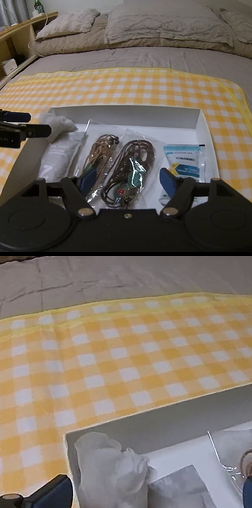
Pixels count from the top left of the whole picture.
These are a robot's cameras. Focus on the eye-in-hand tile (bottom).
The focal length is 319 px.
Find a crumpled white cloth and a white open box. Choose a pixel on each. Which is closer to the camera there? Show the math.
Crumpled white cloth: at (116, 475), depth ≈ 19.3 cm
White open box: at (201, 413), depth ≈ 27.2 cm
Compare the depths: 19.3 < 27.2
Closer to the camera: crumpled white cloth
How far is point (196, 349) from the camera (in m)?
0.388
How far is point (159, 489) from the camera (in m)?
0.235
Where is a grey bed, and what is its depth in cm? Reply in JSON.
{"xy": [159, 275], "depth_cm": 54.5}
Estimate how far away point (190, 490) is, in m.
0.238
